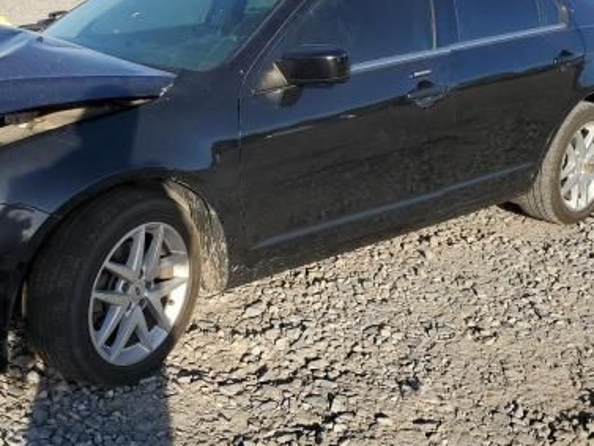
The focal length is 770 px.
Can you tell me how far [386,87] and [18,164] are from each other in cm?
165

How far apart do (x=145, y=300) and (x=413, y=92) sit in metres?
1.52

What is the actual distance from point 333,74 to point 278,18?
0.41 m

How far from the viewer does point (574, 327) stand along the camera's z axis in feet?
11.6

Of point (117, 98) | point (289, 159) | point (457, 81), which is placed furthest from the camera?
point (457, 81)

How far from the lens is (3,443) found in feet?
8.23

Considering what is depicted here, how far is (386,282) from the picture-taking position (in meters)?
3.86

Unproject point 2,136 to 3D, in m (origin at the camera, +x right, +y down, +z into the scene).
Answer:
(-1.00, -0.29, 2.54)

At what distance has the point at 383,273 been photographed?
3954 millimetres

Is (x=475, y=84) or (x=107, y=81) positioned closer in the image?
(x=107, y=81)

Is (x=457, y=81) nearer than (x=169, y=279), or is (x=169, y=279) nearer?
(x=169, y=279)

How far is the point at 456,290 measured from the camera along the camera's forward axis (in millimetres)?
3826

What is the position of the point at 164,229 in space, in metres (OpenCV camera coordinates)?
(-0.49, 0.02, 2.87)

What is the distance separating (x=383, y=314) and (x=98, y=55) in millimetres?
1688

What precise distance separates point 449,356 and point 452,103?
1183 mm

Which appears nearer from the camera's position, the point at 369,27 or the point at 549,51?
the point at 369,27

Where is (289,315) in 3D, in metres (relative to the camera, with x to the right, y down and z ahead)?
(-0.04, 0.41, 3.47)

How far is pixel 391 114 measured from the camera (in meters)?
3.42

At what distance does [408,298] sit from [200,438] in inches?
56.2

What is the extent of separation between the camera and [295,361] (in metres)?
3.13

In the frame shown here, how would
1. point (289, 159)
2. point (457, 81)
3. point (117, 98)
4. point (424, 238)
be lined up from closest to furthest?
point (117, 98) < point (289, 159) < point (457, 81) < point (424, 238)

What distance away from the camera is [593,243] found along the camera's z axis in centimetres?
447

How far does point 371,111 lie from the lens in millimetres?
3331
